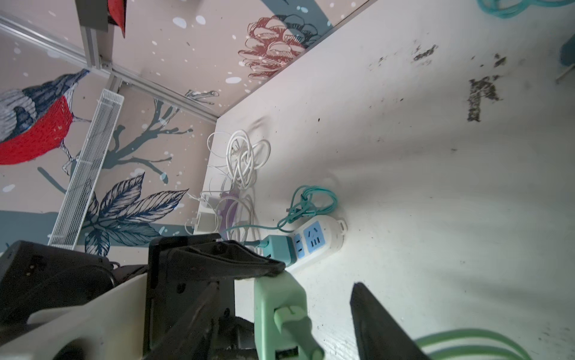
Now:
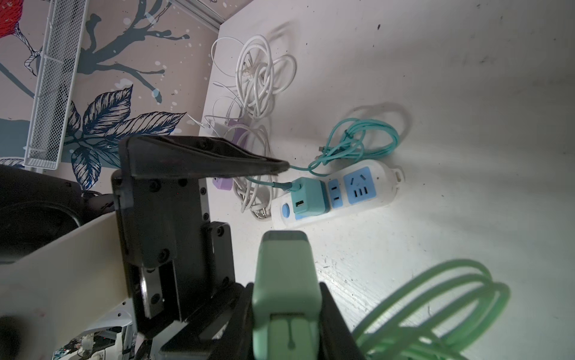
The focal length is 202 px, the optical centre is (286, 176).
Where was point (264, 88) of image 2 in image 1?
[248, 165]
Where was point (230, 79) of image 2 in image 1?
[223, 160]
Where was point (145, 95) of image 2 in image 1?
[154, 179]
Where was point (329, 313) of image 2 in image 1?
on the gripper
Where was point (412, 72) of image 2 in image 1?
[341, 149]
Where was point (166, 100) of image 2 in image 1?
[171, 181]
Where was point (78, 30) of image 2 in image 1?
[108, 137]
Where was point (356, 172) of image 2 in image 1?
[311, 226]
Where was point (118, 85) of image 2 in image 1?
[132, 174]
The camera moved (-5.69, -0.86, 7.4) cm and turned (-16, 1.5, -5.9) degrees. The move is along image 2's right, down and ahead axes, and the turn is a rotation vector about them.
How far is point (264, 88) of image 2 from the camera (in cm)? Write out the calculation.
Match in image 1: (248, 165)
Lens distortion: small
With the camera's turn undone = (248, 165) rotated by (16, -1.5, 5.9) degrees = (244, 101)
Disparity in x = 244 - 264 = -20 px
Pixels from centre = 244 - 286 = -42 px
Depth = (focal length * move right - pixels from centre * move ahead) / disparity = (202 * (-5.69) - (-42) * 7.4) / (-20) = (-1149.38 - (-310.8)) / (-20) = -838.58 / (-20) = 41.9 cm
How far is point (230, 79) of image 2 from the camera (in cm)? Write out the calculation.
Match in image 1: (223, 160)
Lens distortion: small, but non-square pixels can throw off triangulation
Estimated depth ≈ 58.5 cm
